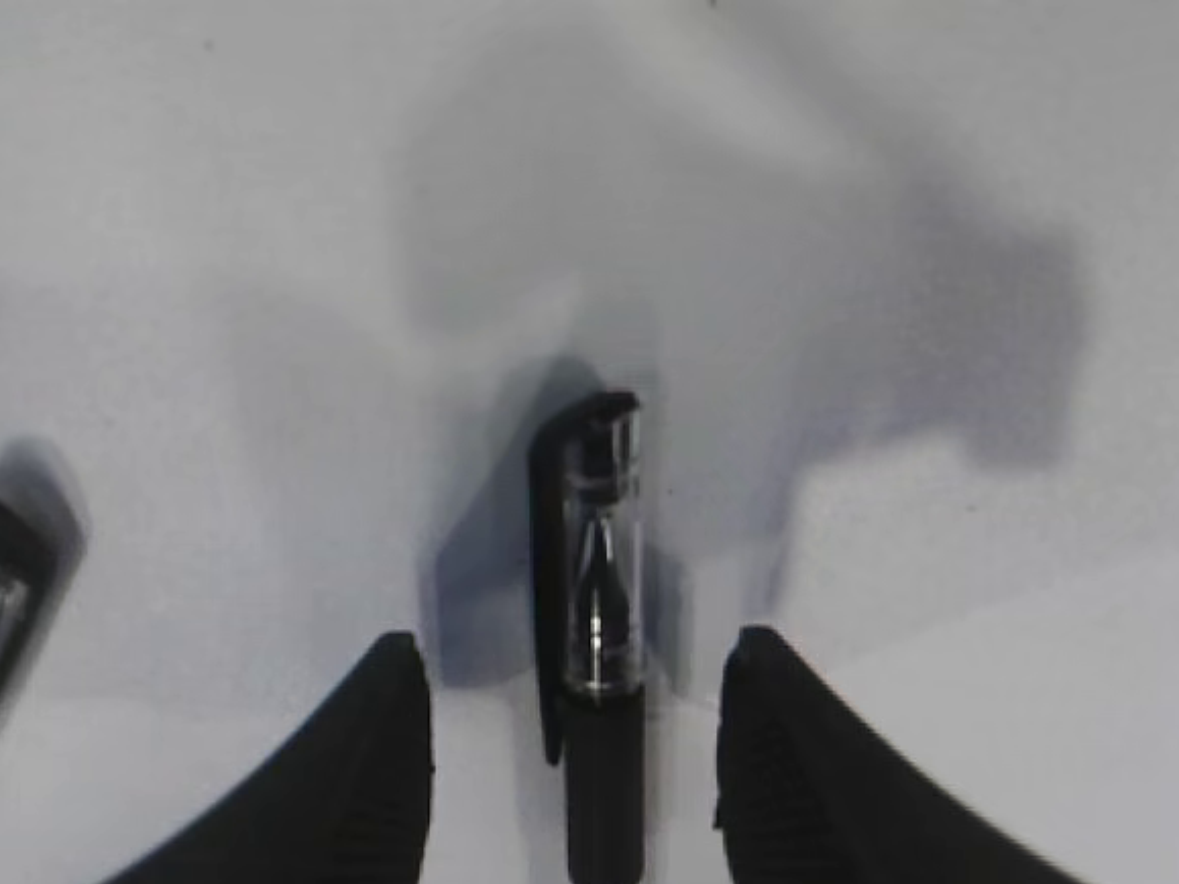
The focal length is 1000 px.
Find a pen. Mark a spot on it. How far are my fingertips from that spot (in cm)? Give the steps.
Where the fingertips would meet: pixel (568, 658), depth ≈ 12.1 cm
Pen: pixel (585, 520), depth ≈ 11.5 cm
Forward = object depth − fingertip depth = 11.5 − 12.1 = -0.6 cm
Right of the fingertips ≈ 0.2 cm
Down from the fingertips ≈ -1.7 cm
Distance = √(forward² + right² + down²) = √((-0.6)² + 0.2² + (-1.7)²) = 1.8 cm
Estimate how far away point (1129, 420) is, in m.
0.116
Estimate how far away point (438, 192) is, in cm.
10.7
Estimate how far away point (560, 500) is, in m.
0.115
